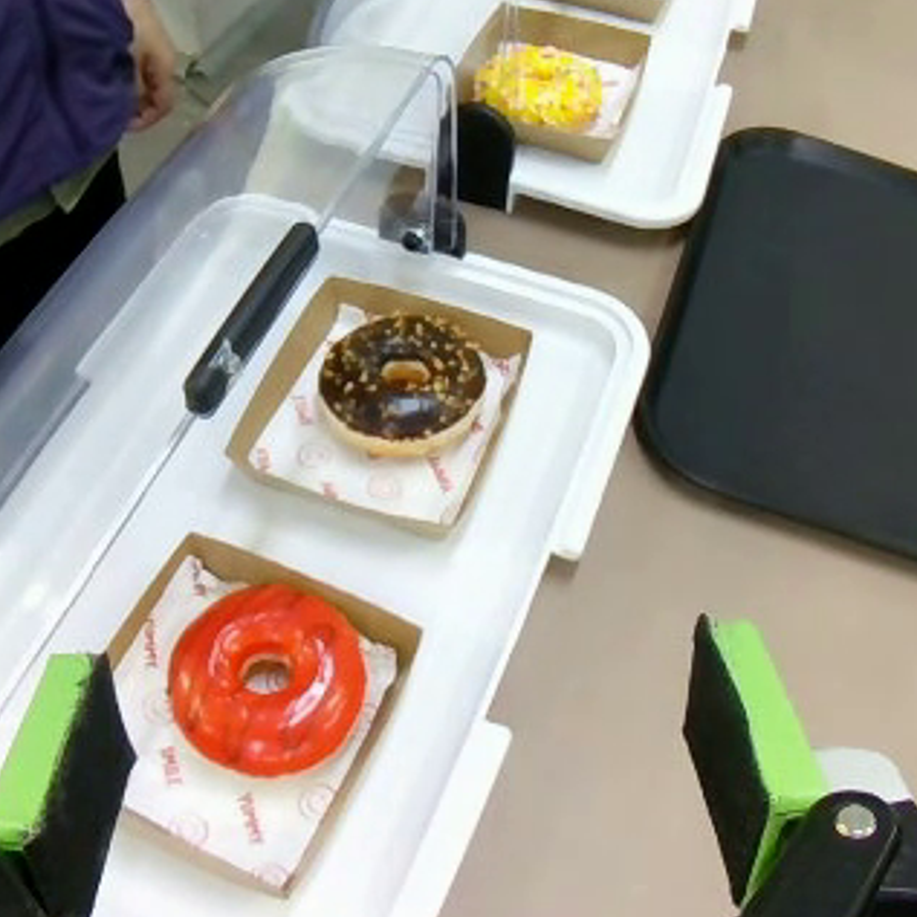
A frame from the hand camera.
Prompt: Which has the lower depth value, the black tray at [849, 360] or the red donut at [282, 733]?
(A) the red donut
(B) the black tray
Response: A

Prompt: How far should the jaws open to grab the red donut at [282, 733]?
(A) 4 inches
(B) 34 inches
(C) 16 inches
(D) 7 inches
Response: A

Prompt: how far between the black tray at [849, 360] and the white display tray at [18, 588]
(A) 20 inches
(B) 31 inches
(C) 9 inches
(D) 13 inches
Response: A

Prompt: Roughly how far is the shallow square brown cardboard tray at [229, 562] from the red donut at [282, 733] in the actual scene?
(A) 2 inches
(B) 7 inches
(C) 4 inches
(D) 1 inch
Response: C

